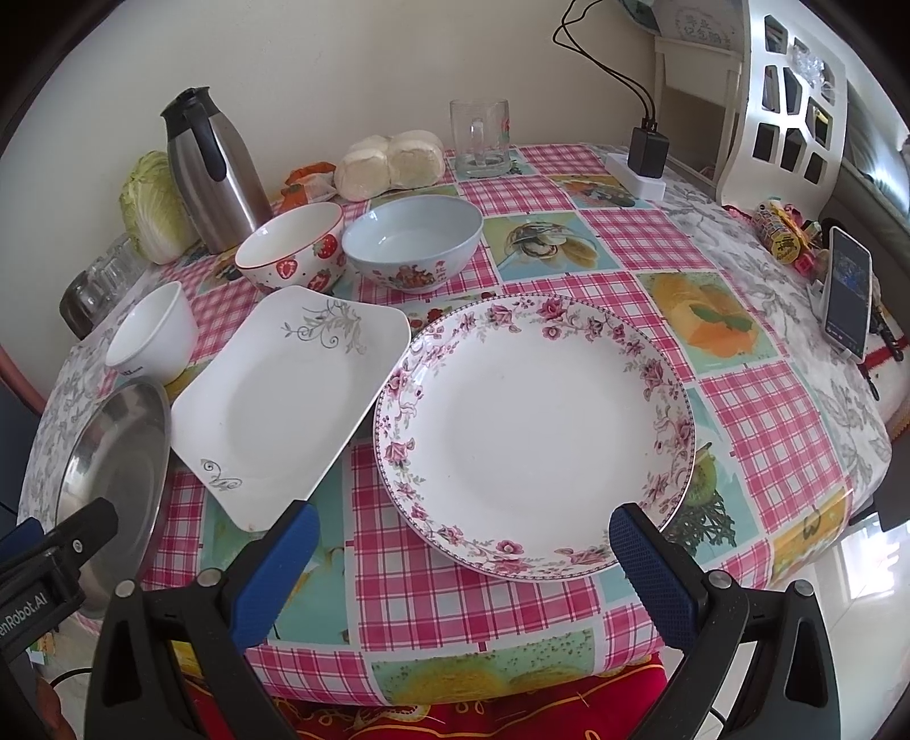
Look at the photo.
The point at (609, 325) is 2.3 centimetres above the table.
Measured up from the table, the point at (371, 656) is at 0.0 centimetres.
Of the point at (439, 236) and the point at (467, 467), the point at (439, 236) is higher.
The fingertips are 5.7 centimetres off the table.
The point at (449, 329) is 2.1 centimetres above the table.
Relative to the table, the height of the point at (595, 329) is 1.7 centimetres.
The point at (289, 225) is 4.3 centimetres above the table.
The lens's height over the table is 18.5 centimetres.
